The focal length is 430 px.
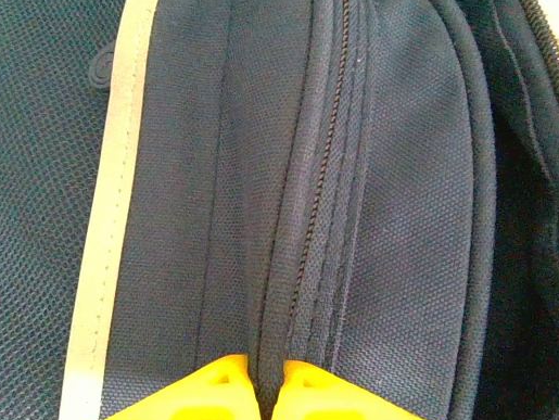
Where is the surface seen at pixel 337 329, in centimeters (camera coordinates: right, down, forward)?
(1.2, 2.5, 8.9)

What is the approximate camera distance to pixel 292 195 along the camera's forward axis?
83mm

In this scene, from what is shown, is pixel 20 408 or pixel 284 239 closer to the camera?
pixel 284 239

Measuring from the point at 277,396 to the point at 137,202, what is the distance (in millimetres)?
64

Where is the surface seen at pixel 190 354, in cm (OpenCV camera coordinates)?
(-2.2, 3.6, 10.5)

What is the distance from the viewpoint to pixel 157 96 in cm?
11.8

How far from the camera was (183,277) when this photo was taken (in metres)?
0.108

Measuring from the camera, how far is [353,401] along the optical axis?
0.235 feet

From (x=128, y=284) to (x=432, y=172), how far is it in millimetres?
81

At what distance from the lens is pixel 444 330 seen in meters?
0.100

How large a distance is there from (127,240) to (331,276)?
0.182ft

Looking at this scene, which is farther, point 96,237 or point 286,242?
point 96,237

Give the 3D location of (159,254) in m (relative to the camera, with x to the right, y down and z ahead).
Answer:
(-0.031, 0.012, 0.110)

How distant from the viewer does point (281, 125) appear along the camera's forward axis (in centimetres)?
9.0

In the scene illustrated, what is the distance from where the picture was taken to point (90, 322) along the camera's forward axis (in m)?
0.106

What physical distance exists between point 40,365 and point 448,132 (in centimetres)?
12.3

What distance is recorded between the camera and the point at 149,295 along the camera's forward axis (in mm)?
107

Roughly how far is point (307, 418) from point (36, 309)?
86 millimetres

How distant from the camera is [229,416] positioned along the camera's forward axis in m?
0.068

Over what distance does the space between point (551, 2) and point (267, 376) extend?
0.514m
